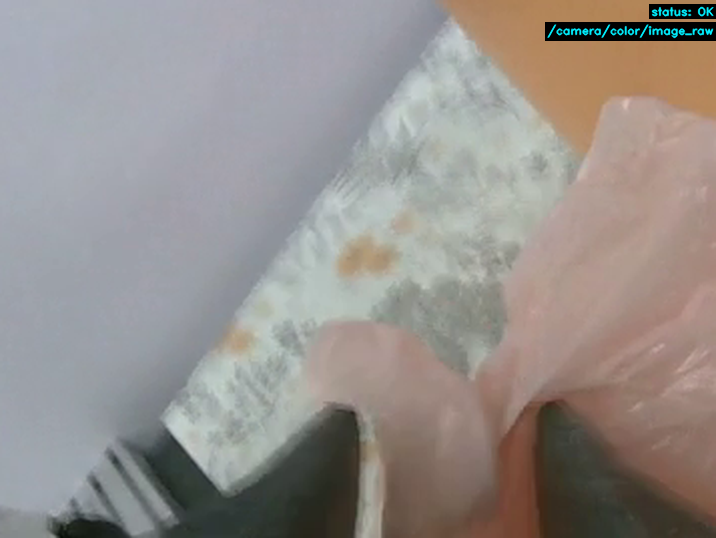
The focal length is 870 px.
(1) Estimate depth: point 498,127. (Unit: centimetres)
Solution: About 72.5 cm
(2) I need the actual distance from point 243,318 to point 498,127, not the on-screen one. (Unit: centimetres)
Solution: About 31.1 cm
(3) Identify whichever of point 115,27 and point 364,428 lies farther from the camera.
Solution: Point 115,27
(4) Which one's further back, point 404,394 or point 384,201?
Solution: Point 384,201
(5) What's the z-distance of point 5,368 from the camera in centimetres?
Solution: About 82.1 cm
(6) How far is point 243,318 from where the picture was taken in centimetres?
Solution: About 85.6 cm
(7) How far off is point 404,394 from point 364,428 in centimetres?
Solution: About 0.9 cm
